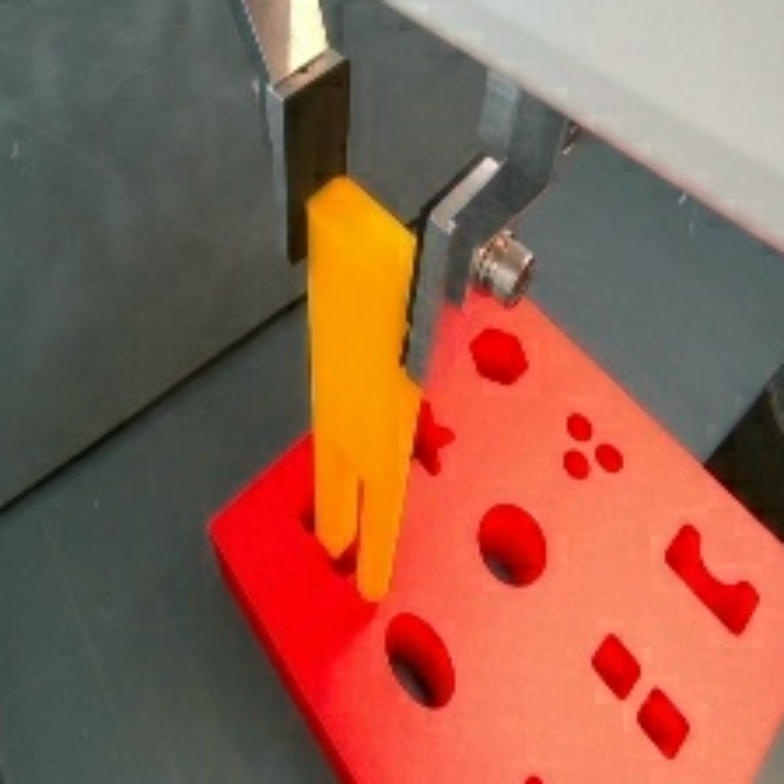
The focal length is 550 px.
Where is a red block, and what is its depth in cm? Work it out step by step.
Pixel: (579, 635)
Endpoints: (345, 783), (703, 474)
Size in the image = √((703 - 345)² + (783 - 474)²) = 473 px
Actual size ≈ 23.2 cm
Depth = focal length · actual size / size in the image = 550 · 23.2 / 473 = 27.0 cm
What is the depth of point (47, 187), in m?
0.325
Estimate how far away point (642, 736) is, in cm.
24.4
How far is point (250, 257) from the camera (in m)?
0.395
